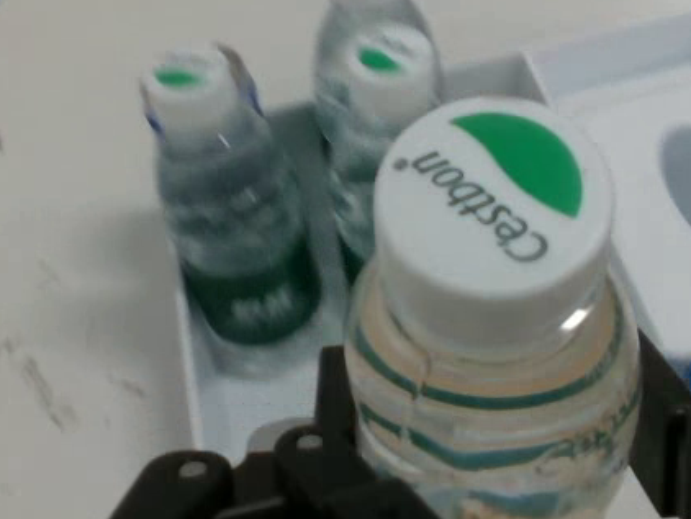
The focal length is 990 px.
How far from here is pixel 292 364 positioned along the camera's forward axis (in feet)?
1.597

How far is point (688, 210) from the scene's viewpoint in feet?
1.463

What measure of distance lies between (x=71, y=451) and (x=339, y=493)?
39.6 centimetres

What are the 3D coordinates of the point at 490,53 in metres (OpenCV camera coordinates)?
(0.092, -0.131, 0.635)

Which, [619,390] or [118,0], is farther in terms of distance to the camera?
[118,0]

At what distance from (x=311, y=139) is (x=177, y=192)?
5.35 inches

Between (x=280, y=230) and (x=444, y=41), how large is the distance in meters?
0.278

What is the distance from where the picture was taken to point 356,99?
1.194ft

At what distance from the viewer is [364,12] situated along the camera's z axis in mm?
400

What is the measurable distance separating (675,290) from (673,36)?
0.550ft

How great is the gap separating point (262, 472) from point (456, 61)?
517 millimetres

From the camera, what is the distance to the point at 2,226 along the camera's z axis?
0.586 metres

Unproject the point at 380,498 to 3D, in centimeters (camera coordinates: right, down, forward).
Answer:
(0.4, 2.9, 12.0)

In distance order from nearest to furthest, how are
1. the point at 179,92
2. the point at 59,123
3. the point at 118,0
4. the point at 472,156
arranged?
the point at 472,156, the point at 179,92, the point at 59,123, the point at 118,0

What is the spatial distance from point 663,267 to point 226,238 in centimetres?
18.6

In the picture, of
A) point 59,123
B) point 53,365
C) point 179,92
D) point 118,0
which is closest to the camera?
point 179,92

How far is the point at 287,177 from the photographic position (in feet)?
1.362

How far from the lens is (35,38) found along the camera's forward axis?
2.269ft

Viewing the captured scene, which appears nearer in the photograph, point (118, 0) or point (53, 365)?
point (53, 365)

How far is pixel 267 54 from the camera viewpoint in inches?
25.84

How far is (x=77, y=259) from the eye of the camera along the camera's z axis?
0.564 metres

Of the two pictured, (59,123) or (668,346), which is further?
(59,123)

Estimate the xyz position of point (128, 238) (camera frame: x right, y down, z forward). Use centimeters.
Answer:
(-12.6, -1.2, 57.1)
